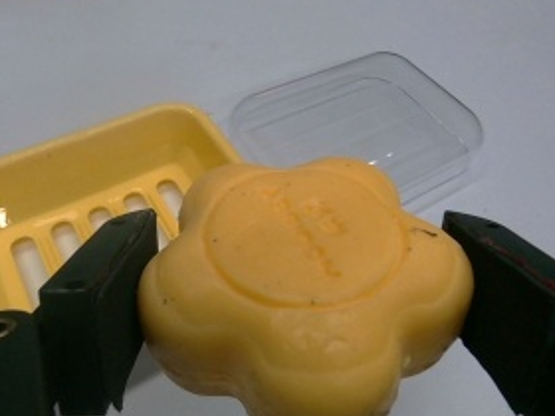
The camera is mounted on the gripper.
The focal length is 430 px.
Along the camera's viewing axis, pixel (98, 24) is 0.30 m out.
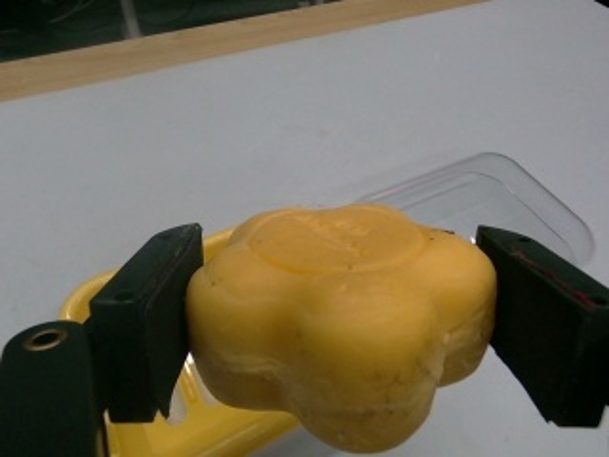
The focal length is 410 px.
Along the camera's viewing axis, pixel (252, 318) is 0.07 m out.
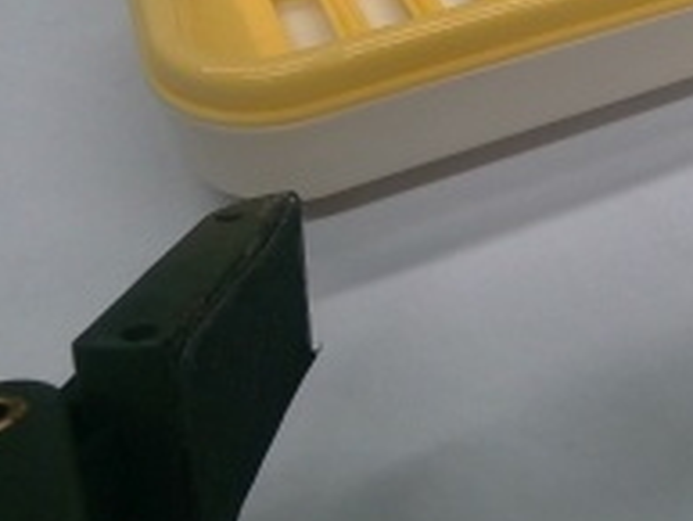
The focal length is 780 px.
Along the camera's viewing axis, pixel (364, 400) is 0.13 m out.
